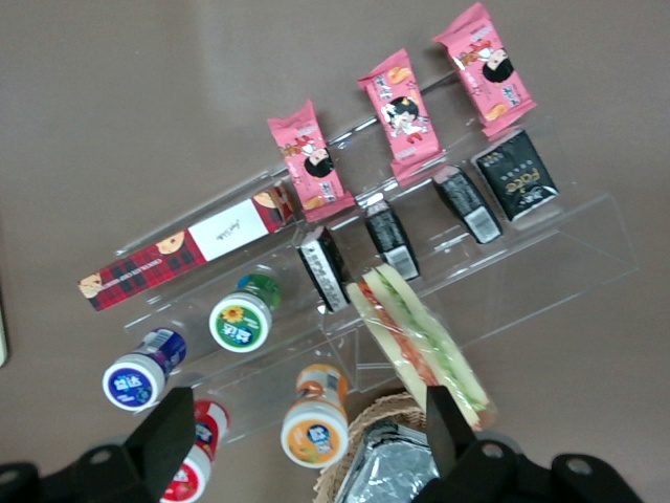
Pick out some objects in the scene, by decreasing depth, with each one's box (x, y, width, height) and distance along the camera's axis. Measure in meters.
1. wicker basket: [313, 392, 113, 111], 0.532 m
2. silver foil package: [335, 420, 104, 83], 0.528 m
3. clear acrylic display stand: [117, 73, 519, 369], 0.504 m
4. pink snack packet: [268, 100, 87, 122], 0.435 m
5. pink snack packet: [358, 49, 86, 132], 0.412 m
6. red plaid cookie box: [79, 182, 214, 129], 0.403 m
7. pink snack packet: [432, 3, 104, 134], 0.398 m
8. silver foil package: [298, 225, 51, 87], 0.378 m
9. silver foil package: [365, 201, 55, 80], 0.371 m
10. silver foil package: [433, 166, 69, 78], 0.357 m
11. wrapped sandwich: [347, 264, 149, 167], 0.320 m

